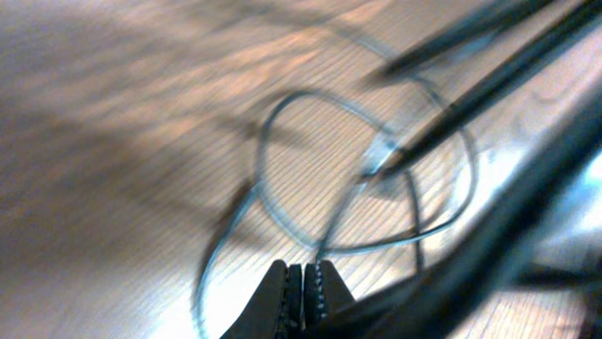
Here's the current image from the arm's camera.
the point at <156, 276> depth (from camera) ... 17.5 centimeters
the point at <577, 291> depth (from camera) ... 31.8 centimeters
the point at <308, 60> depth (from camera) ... 26.0 centimeters
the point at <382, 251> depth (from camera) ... 23.8 centimeters
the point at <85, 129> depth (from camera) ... 18.0 centimeters
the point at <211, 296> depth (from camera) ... 18.3 centimeters
